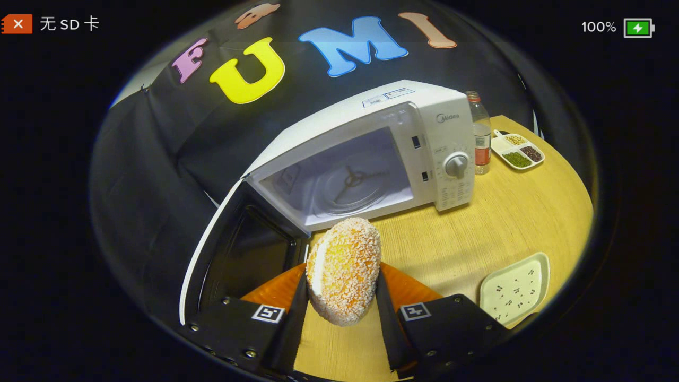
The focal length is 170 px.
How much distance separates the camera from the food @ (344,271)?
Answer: about 0.101 metres
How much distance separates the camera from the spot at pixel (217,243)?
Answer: about 0.192 metres
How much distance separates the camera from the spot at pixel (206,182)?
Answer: about 0.712 metres
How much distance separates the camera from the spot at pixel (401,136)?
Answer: about 0.227 metres
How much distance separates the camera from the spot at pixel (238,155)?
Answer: about 0.641 metres
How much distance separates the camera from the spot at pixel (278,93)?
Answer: about 0.482 metres
